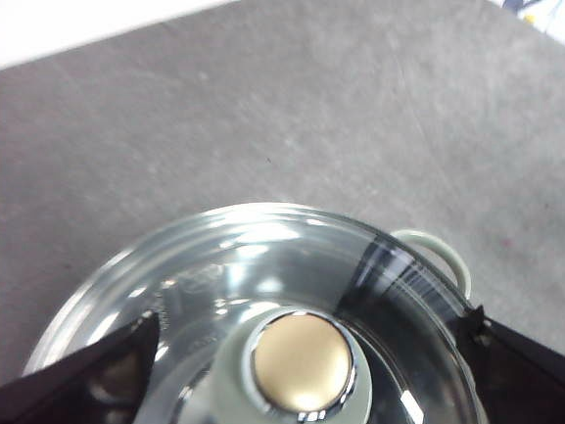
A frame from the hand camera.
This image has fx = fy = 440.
Should the gripper translate right or left in the image frame to increase separation from the lid?
(A) right (B) left
A

On screen, must the knob move down or up to reach the lid?
(A) up (B) down
A

If someone dragged the lid to the knob, would that drag bring the object closer to the camera or farther from it?
(A) farther (B) closer
B

